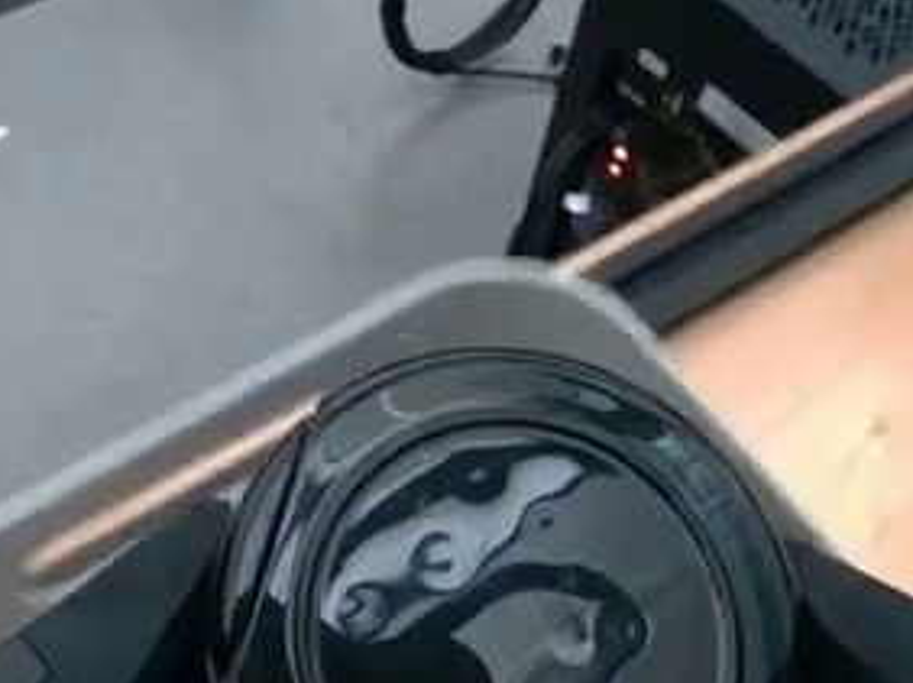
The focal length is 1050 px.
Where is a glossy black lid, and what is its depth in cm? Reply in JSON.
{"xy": [509, 639], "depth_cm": 7.7}
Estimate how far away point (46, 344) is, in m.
1.184
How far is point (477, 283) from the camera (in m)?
0.162
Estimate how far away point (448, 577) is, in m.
0.079
